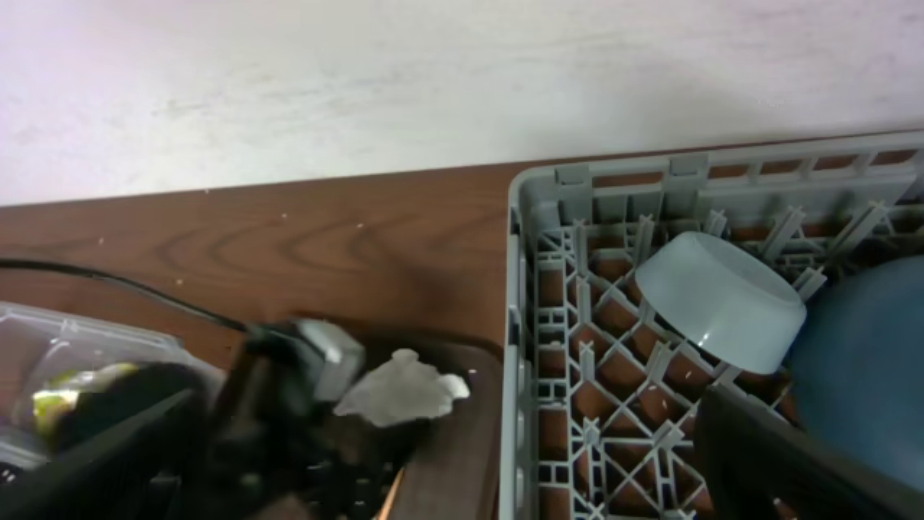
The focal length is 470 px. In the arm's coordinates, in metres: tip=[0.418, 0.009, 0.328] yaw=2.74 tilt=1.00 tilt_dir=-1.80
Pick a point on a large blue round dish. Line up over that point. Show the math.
Large blue round dish: at (858, 347)
Going straight down, the gripper lands at: (567, 513)
Error right in the picture ≈ 0.199 m
Error up in the picture ≈ 0.088 m
Picture right, in the arm's axes = (cos(yaw), sin(yaw)) = (cos(2.74), sin(2.74)) = (-0.920, 0.391)
Picture up, in the arm's axes = (-sin(yaw), cos(yaw)) = (-0.391, -0.920)
Move = error right * picture right + error up * picture up = 0.199 * (-0.920, 0.391) + 0.088 * (-0.391, -0.920) = (-0.217, -0.003) m
New position = tip + move = (0.418, 0.009) + (-0.217, -0.003) = (0.201, 0.006) m
Distance to move = sqrt((-0.217)^2 + (-0.003)^2) = 0.217 m
Already lined up (within 0.02 m)? 0.217 >= 0.02, so no
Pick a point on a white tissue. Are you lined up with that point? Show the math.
White tissue: at (402, 392)
Going straight down, the gripper lands at: (567, 513)
Error right in the picture ≈ -0.135 m
Error up in the picture ≈ 0.099 m
Picture right, in the arm's axes = (cos(yaw), sin(yaw)) = (cos(2.74), sin(2.74)) = (-0.920, 0.391)
Picture up, in the arm's axes = (-sin(yaw), cos(yaw)) = (-0.391, -0.920)
Move = error right * picture right + error up * picture up = -0.135 * (-0.920, 0.391) + 0.099 * (-0.391, -0.920) = (0.085, -0.144) m
New position = tip + move = (0.418, 0.009) + (0.085, -0.144) = (0.503, -0.135) m
Distance to move = sqrt(0.085^2 + (-0.144)^2) = 0.167 m
Lined up (within 0.02 m)? 0.167 >= 0.02, so no
